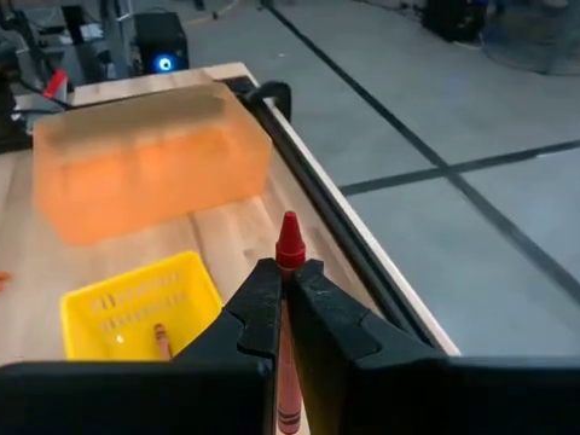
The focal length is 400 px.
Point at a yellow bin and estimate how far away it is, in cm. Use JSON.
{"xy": [163, 294], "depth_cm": 34.1}
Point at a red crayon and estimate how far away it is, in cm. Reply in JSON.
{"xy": [289, 247], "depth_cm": 10.0}
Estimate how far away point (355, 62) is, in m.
2.880
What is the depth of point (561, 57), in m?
2.781
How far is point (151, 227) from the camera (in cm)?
44.0
